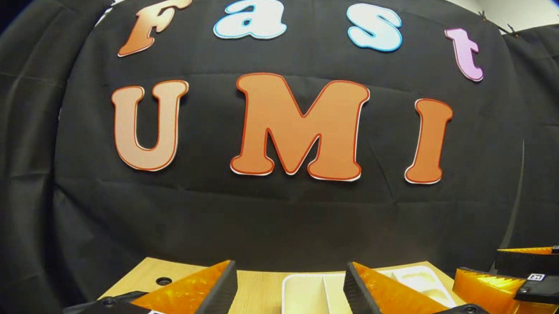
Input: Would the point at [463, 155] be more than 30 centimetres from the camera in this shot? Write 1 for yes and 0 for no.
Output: 1
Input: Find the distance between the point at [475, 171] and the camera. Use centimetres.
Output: 64.5 centimetres
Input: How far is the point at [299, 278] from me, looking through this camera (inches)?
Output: 16.7 inches
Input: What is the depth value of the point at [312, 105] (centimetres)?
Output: 64.3 centimetres
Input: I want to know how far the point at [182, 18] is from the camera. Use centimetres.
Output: 64.3 centimetres
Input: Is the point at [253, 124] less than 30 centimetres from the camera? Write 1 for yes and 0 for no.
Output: 0
